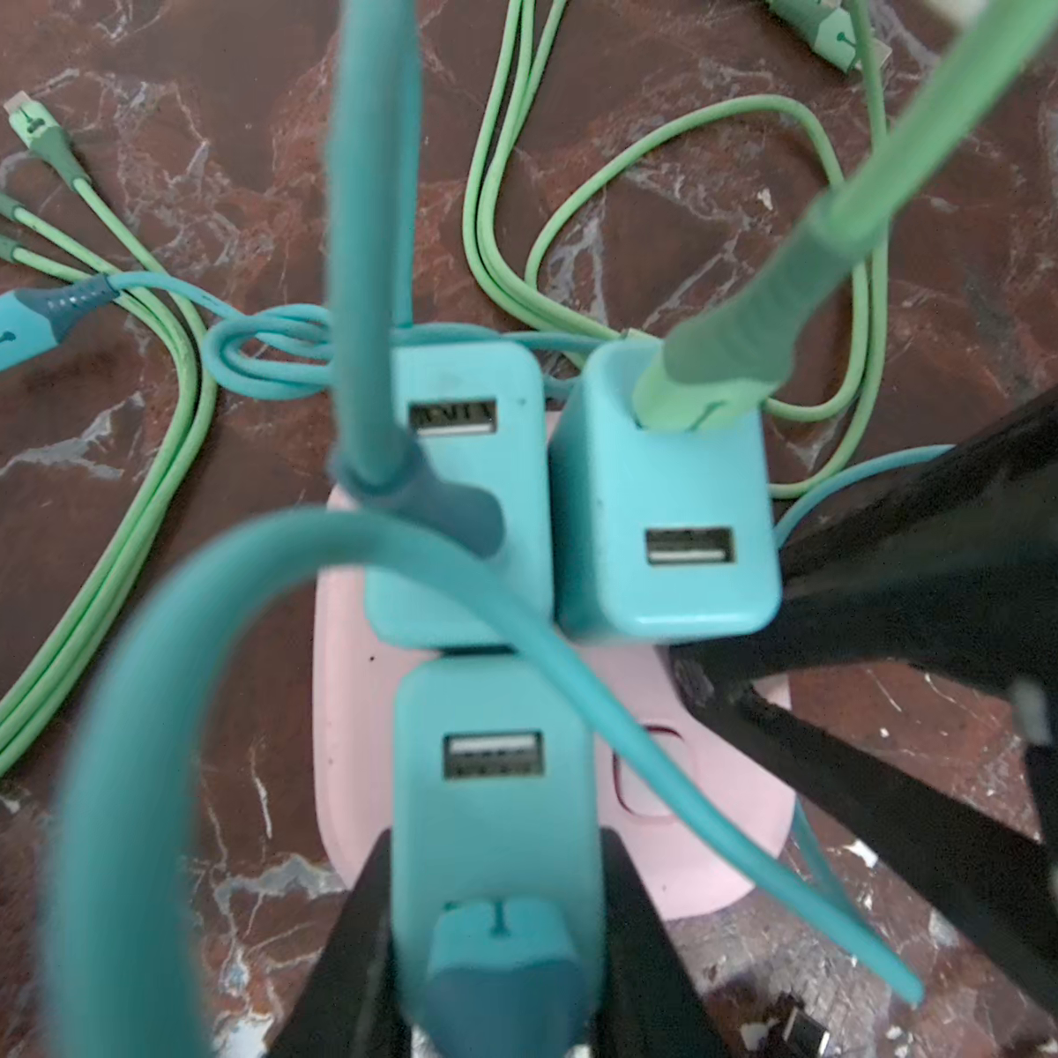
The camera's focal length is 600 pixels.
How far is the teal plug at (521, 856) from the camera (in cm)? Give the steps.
Real span: about 2.5 cm
Edges: (392, 856), (600, 856)
Apparent span = 600 - 392 = 208 px
Distance from the camera = focal length * real span / apparent span = 600 * 2.5 / 208 = 7.2 cm
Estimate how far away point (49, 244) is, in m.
0.174
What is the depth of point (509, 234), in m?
0.175
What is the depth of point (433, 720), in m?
0.074
